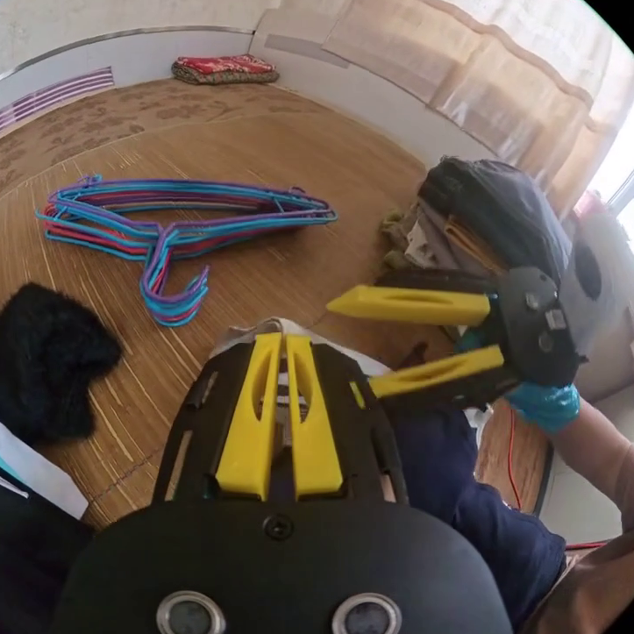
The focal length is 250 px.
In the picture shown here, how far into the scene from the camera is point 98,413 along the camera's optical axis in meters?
0.184

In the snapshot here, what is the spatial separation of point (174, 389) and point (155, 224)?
193 mm

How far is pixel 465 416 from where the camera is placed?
33.9cm

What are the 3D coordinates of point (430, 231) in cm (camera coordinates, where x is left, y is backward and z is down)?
(-19.5, -39.2, -14.6)

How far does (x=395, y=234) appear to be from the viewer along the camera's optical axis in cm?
47.7

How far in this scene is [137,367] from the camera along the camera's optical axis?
226mm

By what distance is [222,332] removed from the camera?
287mm

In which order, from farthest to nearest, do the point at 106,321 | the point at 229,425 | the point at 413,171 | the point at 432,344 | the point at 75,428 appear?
1. the point at 413,171
2. the point at 432,344
3. the point at 106,321
4. the point at 75,428
5. the point at 229,425

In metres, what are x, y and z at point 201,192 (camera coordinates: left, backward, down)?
(0.179, -0.340, -0.202)

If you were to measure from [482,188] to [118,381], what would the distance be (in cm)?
53.2

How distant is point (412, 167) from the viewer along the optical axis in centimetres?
92.6

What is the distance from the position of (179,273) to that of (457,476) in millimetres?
492

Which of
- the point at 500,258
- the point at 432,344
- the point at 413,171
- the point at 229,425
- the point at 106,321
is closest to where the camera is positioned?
the point at 229,425

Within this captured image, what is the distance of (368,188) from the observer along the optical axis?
64.7 centimetres

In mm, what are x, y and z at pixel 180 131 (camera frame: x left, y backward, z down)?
(377, -535, -550)

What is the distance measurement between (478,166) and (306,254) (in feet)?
1.053

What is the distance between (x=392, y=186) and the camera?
71.9cm

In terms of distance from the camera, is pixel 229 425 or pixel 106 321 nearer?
pixel 229 425

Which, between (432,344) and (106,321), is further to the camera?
(432,344)

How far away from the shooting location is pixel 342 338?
34.7 cm

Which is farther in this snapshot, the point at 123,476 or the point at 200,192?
the point at 200,192

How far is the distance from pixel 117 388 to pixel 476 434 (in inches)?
20.23

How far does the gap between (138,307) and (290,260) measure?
0.238 metres
